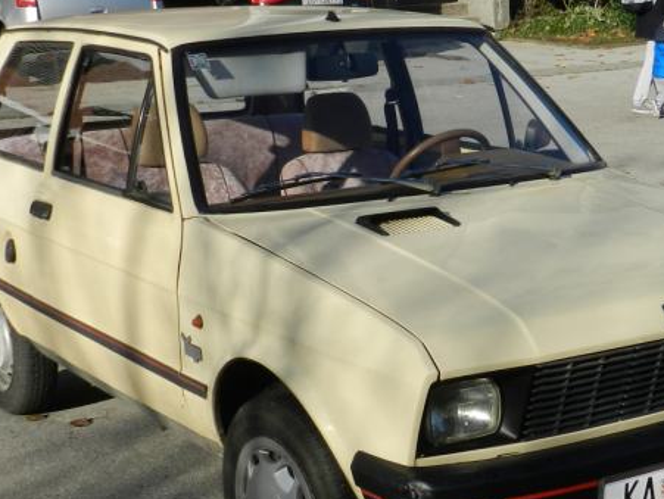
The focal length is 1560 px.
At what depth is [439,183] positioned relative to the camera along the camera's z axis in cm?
514

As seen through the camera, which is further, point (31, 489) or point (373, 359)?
point (31, 489)

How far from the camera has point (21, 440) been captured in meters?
6.30

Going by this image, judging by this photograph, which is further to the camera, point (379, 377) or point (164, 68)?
point (164, 68)

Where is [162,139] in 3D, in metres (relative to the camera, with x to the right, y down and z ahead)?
(-0.54, -0.35, 5.08)

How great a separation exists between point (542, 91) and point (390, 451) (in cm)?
215

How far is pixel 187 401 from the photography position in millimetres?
4885

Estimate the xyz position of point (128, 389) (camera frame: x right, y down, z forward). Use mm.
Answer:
(-688, 476, 5364)

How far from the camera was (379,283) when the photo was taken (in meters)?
4.29

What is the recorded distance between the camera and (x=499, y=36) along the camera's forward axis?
78.6ft

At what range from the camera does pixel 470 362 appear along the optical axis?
13.0ft

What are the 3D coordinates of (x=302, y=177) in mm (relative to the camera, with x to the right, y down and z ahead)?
(-94, -234, 5096)

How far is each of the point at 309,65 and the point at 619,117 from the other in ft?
33.7

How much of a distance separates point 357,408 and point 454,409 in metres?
0.25

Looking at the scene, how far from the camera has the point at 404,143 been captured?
5341 mm

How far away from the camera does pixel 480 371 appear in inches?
156

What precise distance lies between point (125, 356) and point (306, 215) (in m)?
0.86

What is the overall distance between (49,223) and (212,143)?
0.91 meters

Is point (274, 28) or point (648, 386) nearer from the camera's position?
point (648, 386)

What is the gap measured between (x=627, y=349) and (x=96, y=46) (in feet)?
7.97

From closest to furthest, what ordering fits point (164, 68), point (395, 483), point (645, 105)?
1. point (395, 483)
2. point (164, 68)
3. point (645, 105)

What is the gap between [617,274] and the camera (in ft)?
14.4

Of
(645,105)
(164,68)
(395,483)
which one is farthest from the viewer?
(645,105)
